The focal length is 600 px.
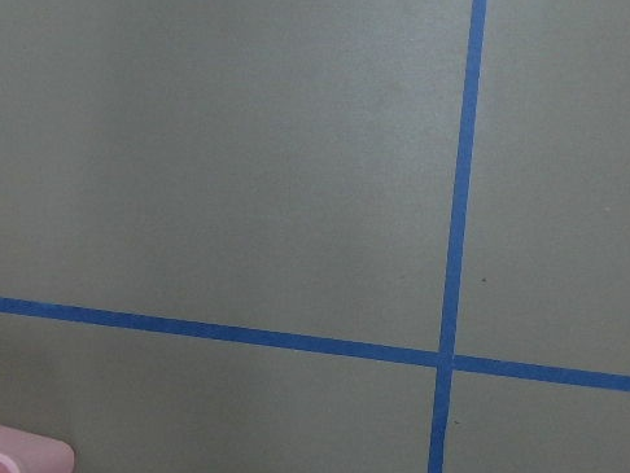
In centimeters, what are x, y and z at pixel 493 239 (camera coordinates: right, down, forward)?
(12.1, 0.2, 41.3)

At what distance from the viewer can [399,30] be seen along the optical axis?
0.441m

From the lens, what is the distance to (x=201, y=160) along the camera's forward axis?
41.9 centimetres

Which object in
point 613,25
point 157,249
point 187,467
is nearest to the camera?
point 187,467

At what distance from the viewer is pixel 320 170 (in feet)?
1.376

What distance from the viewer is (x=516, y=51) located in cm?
44.1

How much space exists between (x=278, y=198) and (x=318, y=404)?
142 millimetres

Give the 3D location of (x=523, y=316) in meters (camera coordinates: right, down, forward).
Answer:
(0.139, 0.054, 0.404)

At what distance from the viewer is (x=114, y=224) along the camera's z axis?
408mm

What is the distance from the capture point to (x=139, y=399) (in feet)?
1.267

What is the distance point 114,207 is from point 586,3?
371 mm

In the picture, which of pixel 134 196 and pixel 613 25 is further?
pixel 613 25

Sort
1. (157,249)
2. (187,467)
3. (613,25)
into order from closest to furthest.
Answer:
(187,467)
(157,249)
(613,25)

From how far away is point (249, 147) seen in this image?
1.383ft

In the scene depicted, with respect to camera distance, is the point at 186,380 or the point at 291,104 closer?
the point at 186,380

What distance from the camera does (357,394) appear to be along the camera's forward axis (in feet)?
1.282

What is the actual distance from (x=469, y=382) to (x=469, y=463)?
0.051 m

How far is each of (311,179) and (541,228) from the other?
16.1 centimetres

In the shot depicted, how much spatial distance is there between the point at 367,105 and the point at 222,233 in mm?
138

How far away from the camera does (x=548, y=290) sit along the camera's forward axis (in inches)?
16.05

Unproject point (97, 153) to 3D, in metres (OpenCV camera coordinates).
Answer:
(-0.153, -0.059, 0.417)

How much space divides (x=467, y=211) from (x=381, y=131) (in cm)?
8.2

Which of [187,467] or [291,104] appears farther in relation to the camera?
[291,104]
